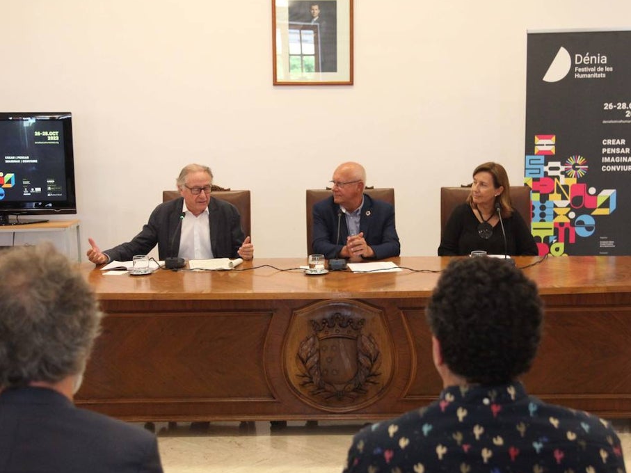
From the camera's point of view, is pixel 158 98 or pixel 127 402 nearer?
pixel 127 402

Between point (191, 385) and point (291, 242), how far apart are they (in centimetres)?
206

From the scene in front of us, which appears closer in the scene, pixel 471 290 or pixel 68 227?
pixel 471 290

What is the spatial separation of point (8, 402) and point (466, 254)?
118 inches

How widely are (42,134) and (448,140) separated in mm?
2488

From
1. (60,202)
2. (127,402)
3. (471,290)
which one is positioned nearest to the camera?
(471,290)

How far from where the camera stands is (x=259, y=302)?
3.14 meters

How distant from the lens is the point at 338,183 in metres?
3.89

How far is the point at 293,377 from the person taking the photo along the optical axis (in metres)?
3.19

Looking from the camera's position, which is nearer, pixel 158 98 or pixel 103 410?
pixel 103 410

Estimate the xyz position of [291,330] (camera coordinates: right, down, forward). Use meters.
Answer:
(-0.09, 0.37, 3.15)

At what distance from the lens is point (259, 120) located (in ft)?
16.5

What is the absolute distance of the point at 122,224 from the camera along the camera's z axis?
5.09 meters

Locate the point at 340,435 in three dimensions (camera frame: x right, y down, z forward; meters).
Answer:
(0.10, 0.84, 3.34)

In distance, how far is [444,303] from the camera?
51.7 inches

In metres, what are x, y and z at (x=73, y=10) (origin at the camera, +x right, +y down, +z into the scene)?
(-1.49, -1.39, 4.92)

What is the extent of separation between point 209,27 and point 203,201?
1.56 metres

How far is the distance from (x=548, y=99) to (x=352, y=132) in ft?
3.94

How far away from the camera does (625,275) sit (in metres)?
3.35

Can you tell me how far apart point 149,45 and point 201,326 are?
2.43 m

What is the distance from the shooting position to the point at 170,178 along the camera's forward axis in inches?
199

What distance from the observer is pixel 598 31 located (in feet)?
15.6

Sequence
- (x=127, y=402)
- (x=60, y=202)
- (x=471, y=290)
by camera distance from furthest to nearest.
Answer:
(x=60, y=202)
(x=127, y=402)
(x=471, y=290)
